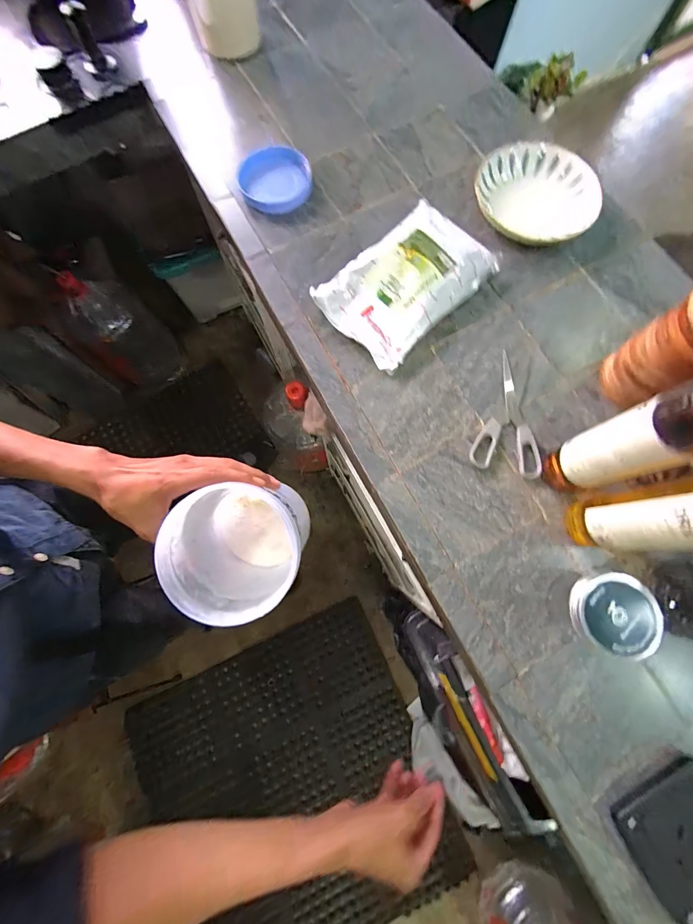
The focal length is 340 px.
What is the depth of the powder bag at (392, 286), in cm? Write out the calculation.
Edge pixels: (346, 337), (460, 227)
True span parallel to the image plane ≈ 25.4 cm
Apparent span = √((460 − 346)² + (337 − 227)²) = 158 px
Depth = focal length × true span ÷ apparent span = 340 × 25.4 ÷ 158 = 54.7 cm
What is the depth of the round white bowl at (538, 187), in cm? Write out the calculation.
Edge pixels: (474, 191), (602, 191)
True span parallel to the image plane ≈ 22.2 cm
Apparent span = 602 − 474 = 128 px
Depth = focal length × true span ÷ apparent span = 340 × 22.2 ÷ 128 = 59.0 cm
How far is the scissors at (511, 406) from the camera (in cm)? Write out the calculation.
Edge pixels: (504, 350), (487, 469)
True span parallel to the image plane ≈ 17.8 cm
Apparent span = √((504 − 487)² + (469 − 350)²) = 120 px
Depth = focal length × true span ÷ apparent span = 340 × 17.8 ÷ 120 = 50.4 cm
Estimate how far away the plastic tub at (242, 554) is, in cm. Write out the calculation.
Edge pixels: (155, 542), (307, 541)
True span parallel to the image plane ≈ 17.5 cm
Apparent span = √((307 − 155)² + (542 − 541)²) = 152 px
Depth = focal length × true span ÷ apparent span = 340 × 17.5 ÷ 152 = 39.1 cm
